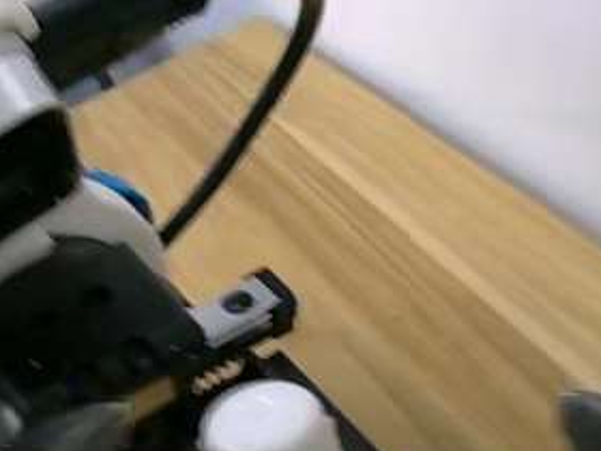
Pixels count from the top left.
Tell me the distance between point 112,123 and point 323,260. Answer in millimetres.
Around 229 mm.

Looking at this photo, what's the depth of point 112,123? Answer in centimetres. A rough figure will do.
Point 112,123 sits about 55 cm away.

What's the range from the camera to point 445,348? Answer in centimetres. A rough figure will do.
Looks like 33 cm.

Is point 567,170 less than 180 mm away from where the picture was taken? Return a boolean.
false

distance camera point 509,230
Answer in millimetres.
374 mm from the camera.

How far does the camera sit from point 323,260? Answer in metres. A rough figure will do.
0.39 m or so.

